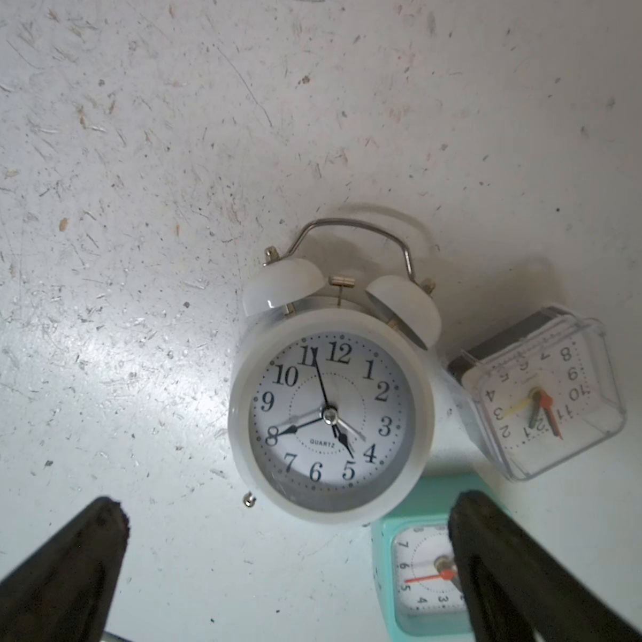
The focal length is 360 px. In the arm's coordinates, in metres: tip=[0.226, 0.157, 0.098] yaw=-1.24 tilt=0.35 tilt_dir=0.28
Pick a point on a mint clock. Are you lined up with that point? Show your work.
Mint clock: pixel (421, 600)
Where the gripper would land: (281, 430)
Offset right in the image ≈ 0.068 m
Offset up in the image ≈ -0.086 m
Image right, in the arm's axes = (cos(yaw), sin(yaw)) = (cos(-1.24), sin(-1.24)) = (0.325, -0.946)
Image up, in the arm's axes = (-sin(yaw), cos(yaw)) = (0.946, 0.325)
Move = offset right · image right + offset up · image up = 0.068 · (0.325, -0.946) + (-0.086) · (0.946, 0.325) = (-0.059, -0.092) m
New position = tip + move = (0.226, 0.157) + (-0.059, -0.092) = (0.167, 0.065) m
Length of the move = √((-0.059)² + (-0.092)²) = 0.109 m
Lined up (within 0.02 m)? 0.109 ≥ 0.02, so no
